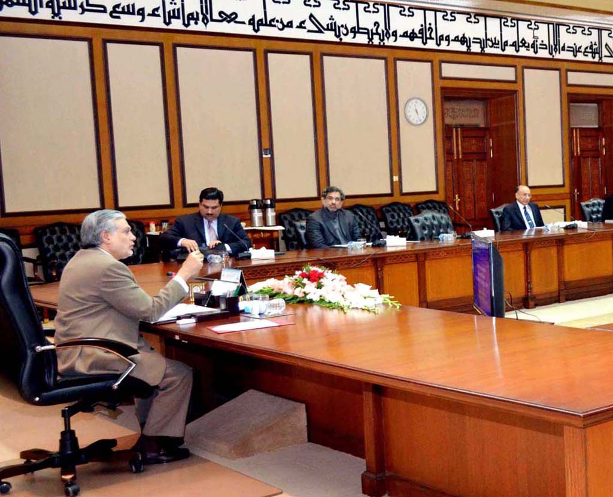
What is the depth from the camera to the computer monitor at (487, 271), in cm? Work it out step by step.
Edges: (486, 238), (489, 316)
Actual size parallel to the image plane ~ 33.8 cm
Apparent size = sqrt((489 - 486)**2 + (316 - 238)**2) = 78 px
Focal length ~ 790 px
Depth = focal length * actual size / apparent size = 790 * 33.8 / 78 = 342.3 cm
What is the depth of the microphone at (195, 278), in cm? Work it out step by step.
Edges: (166, 273), (214, 280)
Actual size parallel to the image plane ~ 26.1 cm
Apparent size = sqrt((214 - 166)**2 + (280 - 273)**2) = 49 px
Depth = focal length * actual size / apparent size = 790 * 26.1 / 49 = 420.8 cm
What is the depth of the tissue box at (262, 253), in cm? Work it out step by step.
Edges: (250, 254), (275, 252)
Actual size parallel to the image plane ~ 19.2 cm
Apparent size = sqrt((275 - 250)**2 + (254 - 252)**2) = 25 px
Depth = focal length * actual size / apparent size = 790 * 19.2 / 25 = 606.7 cm
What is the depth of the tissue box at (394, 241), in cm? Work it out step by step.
Edges: (385, 241), (407, 241)
Actual size parallel to the image plane ~ 18.2 cm
Apparent size = 407 - 385 = 22 px
Depth = focal length * actual size / apparent size = 790 * 18.2 / 22 = 653.5 cm
